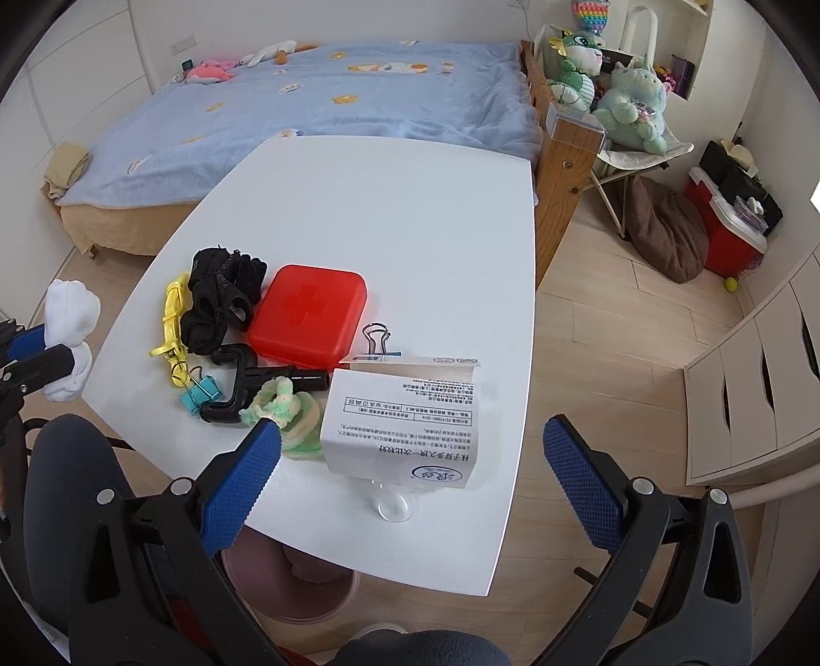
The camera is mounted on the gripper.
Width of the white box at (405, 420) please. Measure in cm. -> I'd estimate 6.3 centimeters.
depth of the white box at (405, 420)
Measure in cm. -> 12.3 centimeters from the camera.
